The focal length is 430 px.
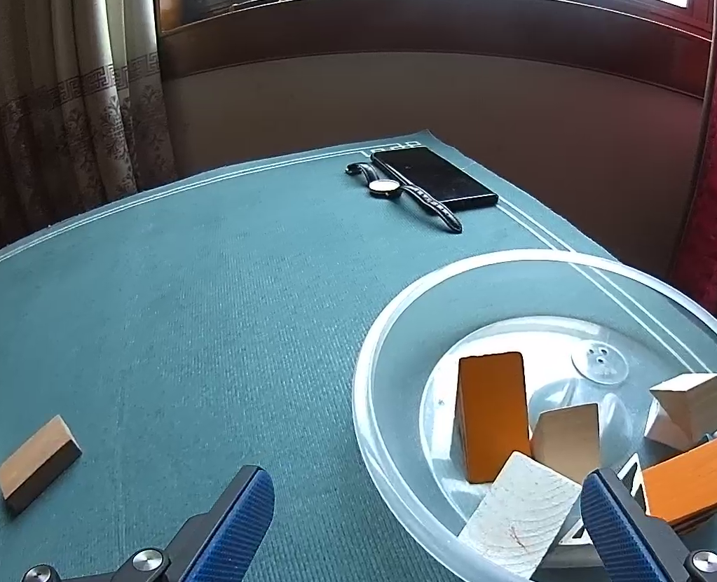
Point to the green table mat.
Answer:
(214,332)

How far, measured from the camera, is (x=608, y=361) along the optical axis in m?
0.22

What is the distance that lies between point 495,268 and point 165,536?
9.23 inches

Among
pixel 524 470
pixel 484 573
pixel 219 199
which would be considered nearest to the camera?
pixel 484 573

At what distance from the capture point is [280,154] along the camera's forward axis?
809mm

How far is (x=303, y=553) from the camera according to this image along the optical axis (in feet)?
0.50

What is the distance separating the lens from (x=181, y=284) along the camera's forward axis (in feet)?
1.05

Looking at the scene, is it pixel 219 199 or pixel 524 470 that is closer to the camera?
pixel 524 470

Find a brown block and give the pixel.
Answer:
(39,461)

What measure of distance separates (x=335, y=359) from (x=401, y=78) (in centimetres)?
59.0

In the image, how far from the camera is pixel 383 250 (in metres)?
0.34

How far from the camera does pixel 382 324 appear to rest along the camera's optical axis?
0.21 meters

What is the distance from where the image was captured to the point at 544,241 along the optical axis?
33.8cm

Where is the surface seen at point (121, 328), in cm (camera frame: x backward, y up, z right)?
(-28.4, -2.1, -17.6)

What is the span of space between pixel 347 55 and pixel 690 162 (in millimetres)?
615

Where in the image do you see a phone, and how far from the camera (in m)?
(435, 178), 0.430 m

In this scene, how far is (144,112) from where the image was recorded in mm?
775

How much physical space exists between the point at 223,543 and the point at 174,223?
390mm

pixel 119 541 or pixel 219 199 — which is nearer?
pixel 119 541

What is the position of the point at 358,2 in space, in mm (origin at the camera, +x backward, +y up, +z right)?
(-615, 491, -21)

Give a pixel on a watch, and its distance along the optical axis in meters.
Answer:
(385, 188), 0.415 meters
